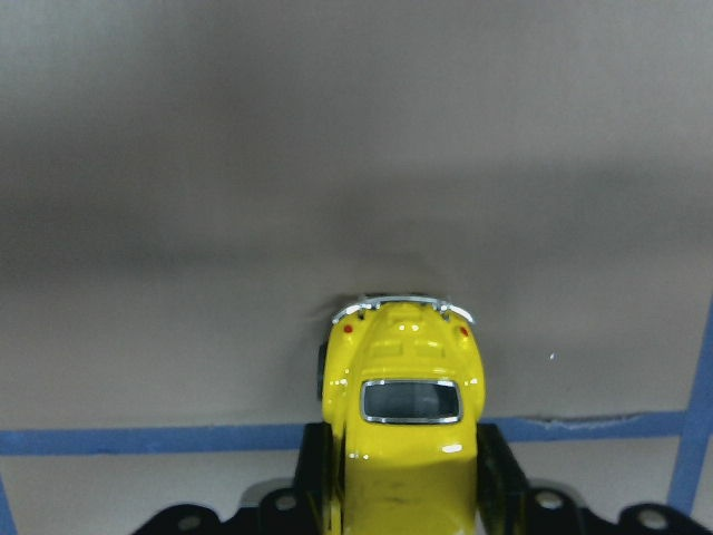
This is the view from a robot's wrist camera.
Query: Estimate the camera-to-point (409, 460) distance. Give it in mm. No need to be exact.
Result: 126 mm
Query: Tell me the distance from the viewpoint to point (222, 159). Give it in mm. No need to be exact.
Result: 146 mm
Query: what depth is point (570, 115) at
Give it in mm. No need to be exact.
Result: 143 mm
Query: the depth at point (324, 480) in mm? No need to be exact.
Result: 121 mm
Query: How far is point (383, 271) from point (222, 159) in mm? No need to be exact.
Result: 57 mm
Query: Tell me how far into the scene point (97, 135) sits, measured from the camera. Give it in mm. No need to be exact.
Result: 143 mm
